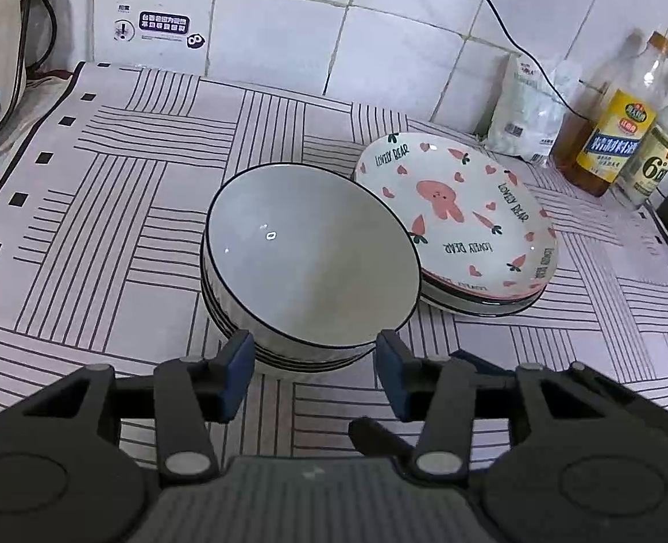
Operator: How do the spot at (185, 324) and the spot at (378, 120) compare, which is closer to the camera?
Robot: spot at (185, 324)
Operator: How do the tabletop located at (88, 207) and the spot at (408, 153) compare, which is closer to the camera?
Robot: tabletop located at (88, 207)
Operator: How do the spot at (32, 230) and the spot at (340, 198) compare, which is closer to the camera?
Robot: spot at (340, 198)
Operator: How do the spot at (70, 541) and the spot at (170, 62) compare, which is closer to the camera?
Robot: spot at (70, 541)
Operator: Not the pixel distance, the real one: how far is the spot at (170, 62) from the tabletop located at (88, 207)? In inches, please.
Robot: 9.5
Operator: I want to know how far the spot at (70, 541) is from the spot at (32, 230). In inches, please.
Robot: 12.8
